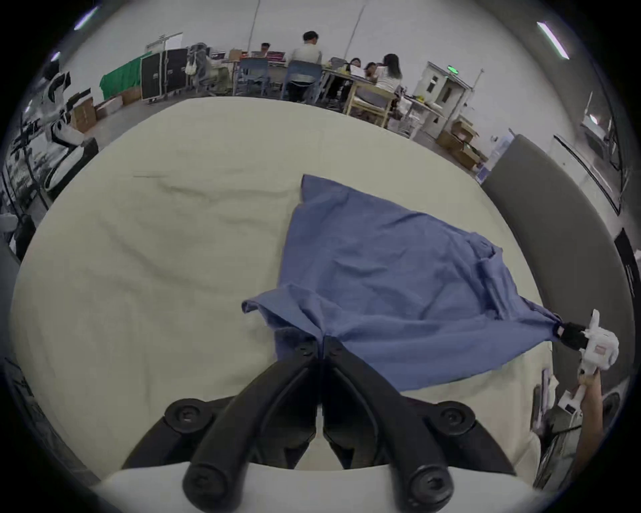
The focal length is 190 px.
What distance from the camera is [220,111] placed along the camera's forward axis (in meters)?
0.560

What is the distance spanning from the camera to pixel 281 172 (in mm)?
367

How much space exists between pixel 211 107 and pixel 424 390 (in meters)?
1.143

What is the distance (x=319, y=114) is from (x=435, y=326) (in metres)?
0.940

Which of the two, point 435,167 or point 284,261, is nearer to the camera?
point 284,261

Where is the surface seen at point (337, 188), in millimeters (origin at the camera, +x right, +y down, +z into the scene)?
(29, -123, 326)

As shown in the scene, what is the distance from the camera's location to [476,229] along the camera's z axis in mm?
498

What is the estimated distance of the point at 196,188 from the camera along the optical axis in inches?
11.32

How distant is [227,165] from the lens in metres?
0.345

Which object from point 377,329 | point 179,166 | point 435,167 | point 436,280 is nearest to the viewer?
point 377,329

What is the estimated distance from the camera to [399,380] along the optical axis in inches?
6.39

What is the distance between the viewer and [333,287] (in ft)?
0.662

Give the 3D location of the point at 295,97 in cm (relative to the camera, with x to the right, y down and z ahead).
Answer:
(-39.9, -251.4, 227.0)

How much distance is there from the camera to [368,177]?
448mm

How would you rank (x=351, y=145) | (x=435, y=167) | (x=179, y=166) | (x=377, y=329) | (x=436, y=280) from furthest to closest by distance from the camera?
(x=435, y=167) > (x=351, y=145) > (x=179, y=166) > (x=436, y=280) > (x=377, y=329)

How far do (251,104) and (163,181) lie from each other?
701 millimetres

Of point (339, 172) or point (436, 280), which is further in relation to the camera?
point (339, 172)

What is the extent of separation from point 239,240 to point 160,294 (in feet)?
0.436

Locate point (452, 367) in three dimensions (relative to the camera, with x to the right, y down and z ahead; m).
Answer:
(0.199, 0.166, 0.208)

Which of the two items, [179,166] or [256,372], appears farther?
[179,166]

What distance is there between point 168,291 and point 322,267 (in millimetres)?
197

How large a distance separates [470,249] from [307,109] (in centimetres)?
92.4

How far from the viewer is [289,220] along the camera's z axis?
0.973 ft
